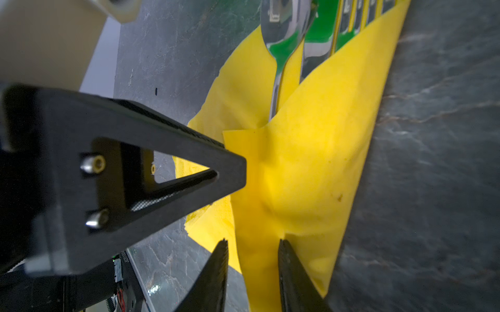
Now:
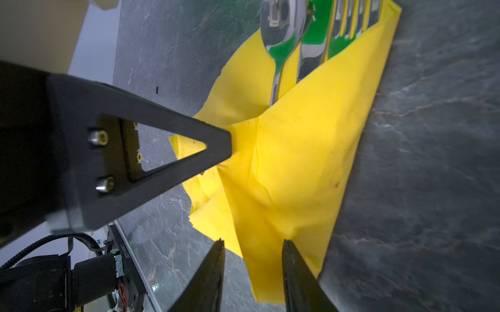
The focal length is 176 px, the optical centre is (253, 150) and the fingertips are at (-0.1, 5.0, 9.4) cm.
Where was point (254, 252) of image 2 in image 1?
[254, 267]
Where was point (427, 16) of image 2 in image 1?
[452, 6]
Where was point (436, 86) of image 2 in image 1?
[464, 88]
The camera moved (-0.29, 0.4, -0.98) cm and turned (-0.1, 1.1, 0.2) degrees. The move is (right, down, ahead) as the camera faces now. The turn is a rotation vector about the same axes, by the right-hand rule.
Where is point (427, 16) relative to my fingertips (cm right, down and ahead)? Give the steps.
Match in image 1: (452, 6)
Lens distortion: small
With the camera's turn undone = (452, 6) rotated by (0.1, -1.1, -0.2) degrees = (444, 8)
Shift in x = 444 - 427 = 17 px
Pixels from centre = 444 - 253 = 191 px
Depth = (focal length * move right - pixels from centre * move ahead) / shift = (176 * (-0.29) - 191 * (-0.98)) / 17 = (-51.04 - (-187.18)) / 17 = 136.14 / 17 = 8.0 cm
Right of the camera: about 8.0 cm
Down from the camera: about -5.7 cm
Offset = (right, down, depth) - fingertips = (8.0, -5.7, 8.0) - (-0.1, 5.0, 9.4) = (8.1, -10.7, -1.4) cm
Between the fingers? no
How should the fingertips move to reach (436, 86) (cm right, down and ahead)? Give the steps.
Match in image 1: (464, 88)
Lens distortion: small
With the camera's turn undone = (464, 88) rotated by (0.1, -1.1, -0.2) degrees = (456, 88)
Shift in x = 456 - 436 = 20 px
Pixels from centre = 456 - 253 = 203 px
Depth = (focal length * move right - pixels from centre * move ahead) / shift = (176 * (-0.29) - 203 * (-0.98)) / 20 = (-51.04 - (-198.94)) / 20 = 147.9 / 20 = 7.4 cm
Right of the camera: about 7.8 cm
Down from the camera: about -2.5 cm
Offset = (right, down, depth) - fingertips = (7.8, -2.5, 7.4) - (-0.1, 5.0, 9.4) = (7.9, -7.5, -2.0) cm
Between the fingers? no
